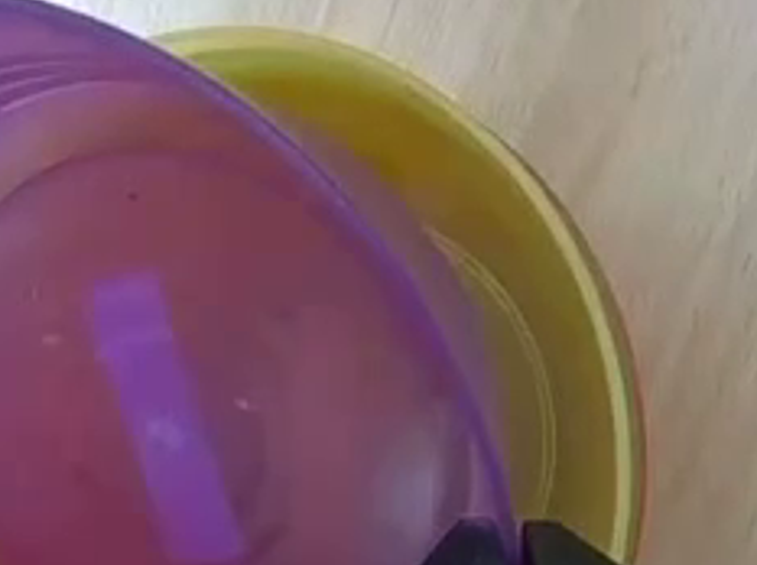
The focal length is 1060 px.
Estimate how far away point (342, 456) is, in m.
0.129
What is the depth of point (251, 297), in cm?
12.8
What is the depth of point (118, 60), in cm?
12.1
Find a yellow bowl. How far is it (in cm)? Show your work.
Position in the image: (576, 319)
Endpoints: (291, 29), (642, 493)
Size in pixels = sqrt((642 - 291)^2 + (493 - 29)^2) = 582 px
Actual size ≈ 8.1 cm
Distance from the camera = focal length * actual size / size in pixels = 1060 * 8.1 / 582 = 14.8 cm
